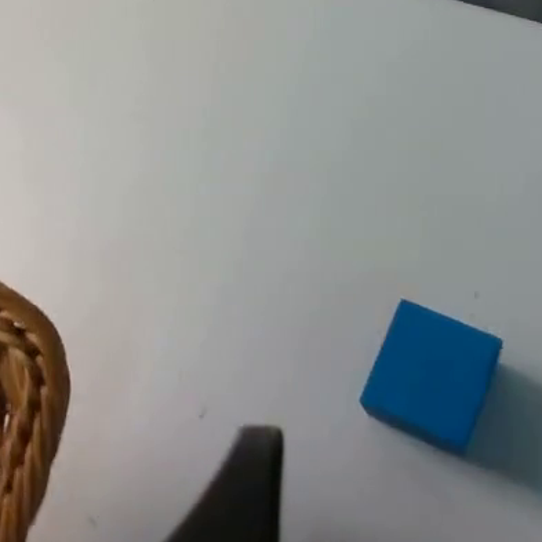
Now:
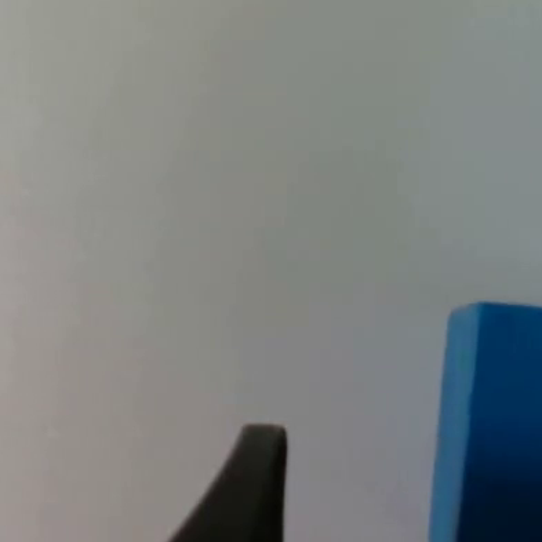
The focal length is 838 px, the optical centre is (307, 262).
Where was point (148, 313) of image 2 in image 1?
[282, 285]
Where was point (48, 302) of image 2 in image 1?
[240, 267]
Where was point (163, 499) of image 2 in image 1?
[263, 366]
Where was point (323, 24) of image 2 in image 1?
[400, 182]
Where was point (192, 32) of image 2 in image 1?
[341, 169]
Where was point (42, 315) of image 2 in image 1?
[236, 272]
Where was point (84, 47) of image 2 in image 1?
[292, 163]
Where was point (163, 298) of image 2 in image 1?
[291, 280]
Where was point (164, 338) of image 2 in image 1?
[286, 297]
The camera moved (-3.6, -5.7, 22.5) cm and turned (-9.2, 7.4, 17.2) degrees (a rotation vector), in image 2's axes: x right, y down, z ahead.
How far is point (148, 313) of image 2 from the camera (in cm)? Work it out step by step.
Same point in image 1: (282, 285)
Lens distortion: small
Without the rotation = (282, 285) rotated by (9.2, -7.4, -17.2) degrees = (161, 174)
Disparity in y = 174 - 313 = -139 px
Pixels from centre = 174 - 262 = -88 px
Depth = (focal length * move down - pixels from centre * move ahead) / disparity = (838 * (-5.7) - (-88) * 22.5) / (-139) = (-4776.6 - (-1980)) / (-139) = -2796.6 / (-139) = 20.1 cm
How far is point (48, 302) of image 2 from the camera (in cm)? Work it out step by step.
Same point in image 1: (240, 267)
Lens distortion: small
Without the rotation = (240, 267) rotated by (9.2, -7.4, -17.2) degrees = (114, 169)
Disparity in y = 169 - 302 = -133 px
Pixels from centre = 169 - 262 = -93 px
Depth = (focal length * move down - pixels from centre * move ahead) / disparity = (838 * (-5.7) - (-93) * 22.5) / (-133) = (-4776.6 - (-2092.5)) / (-133) = -2684.1 / (-133) = 20.2 cm
